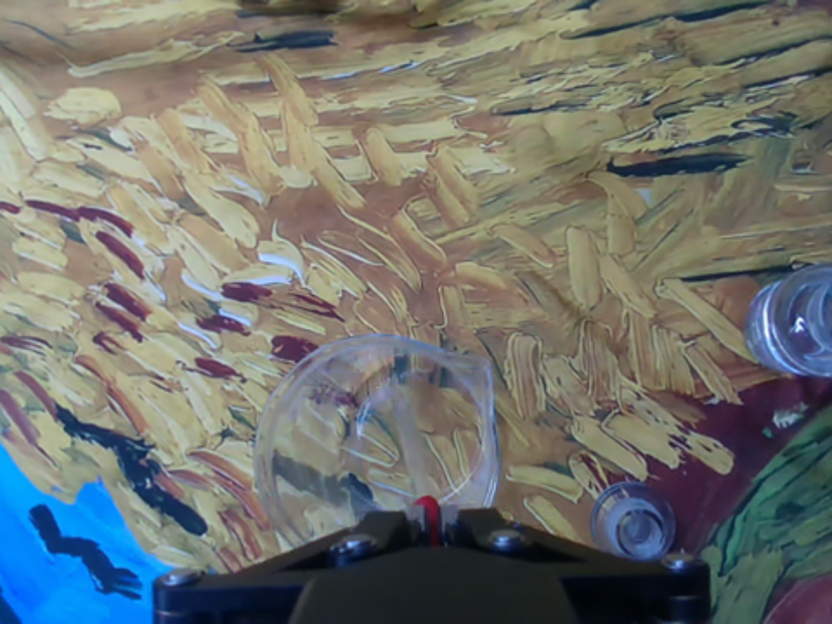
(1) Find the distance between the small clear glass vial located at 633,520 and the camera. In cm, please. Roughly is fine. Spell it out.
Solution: Thirty-six centimetres.
